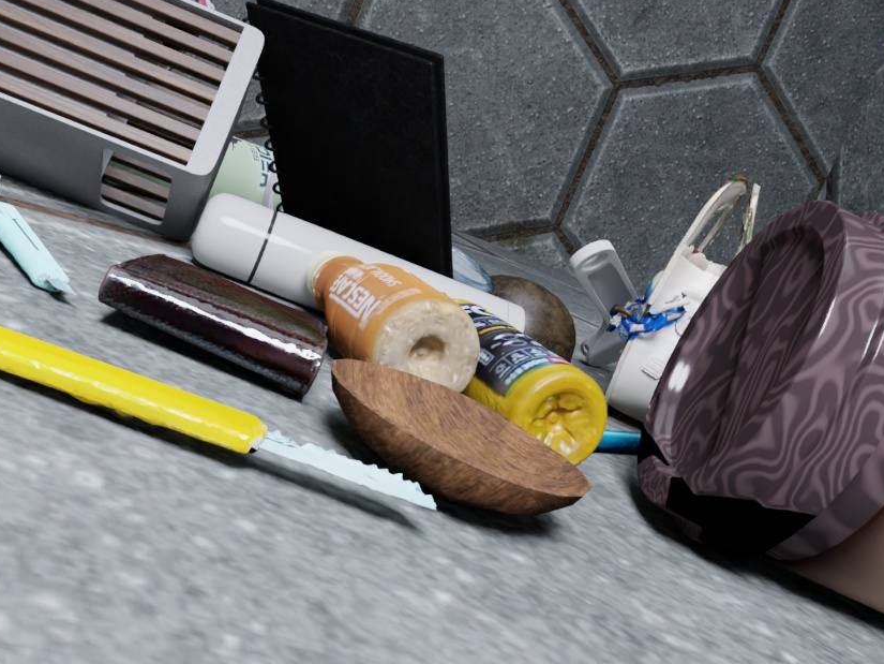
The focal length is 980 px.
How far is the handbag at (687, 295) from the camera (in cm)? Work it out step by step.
Edges: (748, 181), (613, 409)
Actual span across the view ≈ 20.2 cm
Apparent span = √((748 - 613)² + (409 - 181)²) = 265 px
Depth = focal length · actual span / apparent span = 980 · 20.2 / 265 = 74.7 cm
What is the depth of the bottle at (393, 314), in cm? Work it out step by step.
Edges: (310, 291), (479, 343)
Actual span across the view ≈ 9.8 cm
Apparent span = √((479 - 310)² + (343 - 291)²) = 177 px
Depth = focal length · actual span / apparent span = 980 · 9.8 / 177 = 54.3 cm
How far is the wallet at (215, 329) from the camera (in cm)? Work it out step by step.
Edges: (111, 266), (322, 365)
Actual span across the view ≈ 11.1 cm
Apparent span = √((322 - 111)² + (365 - 266)²) = 233 px
Depth = focal length · actual span / apparent span = 980 · 11.1 / 233 = 46.7 cm
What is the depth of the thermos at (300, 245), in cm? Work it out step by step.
Edges: (204, 203), (526, 330)
Actual span across the view ≈ 23.0 cm
Apparent span = √((526 - 204)² + (330 - 203)²) = 346 px
Depth = focal length · actual span / apparent span = 980 · 23.0 / 346 = 65.1 cm
